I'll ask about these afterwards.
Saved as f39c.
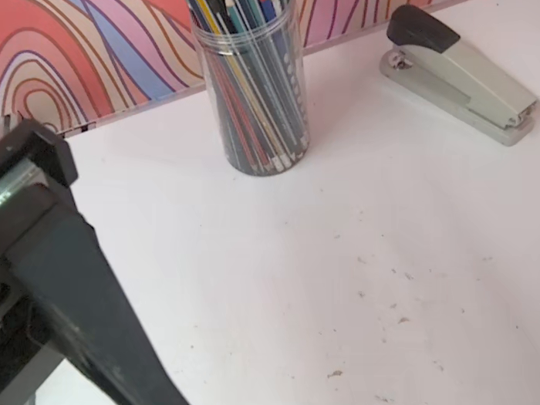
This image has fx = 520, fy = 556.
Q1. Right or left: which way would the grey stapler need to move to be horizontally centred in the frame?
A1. Left

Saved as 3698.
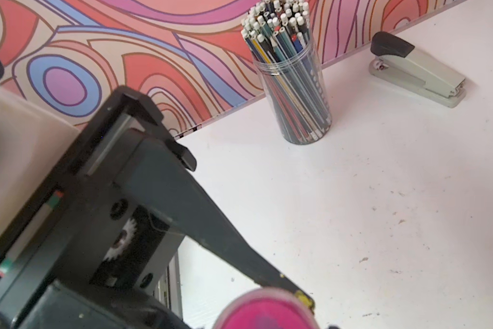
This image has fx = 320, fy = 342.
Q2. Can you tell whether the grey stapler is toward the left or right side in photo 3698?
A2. Right

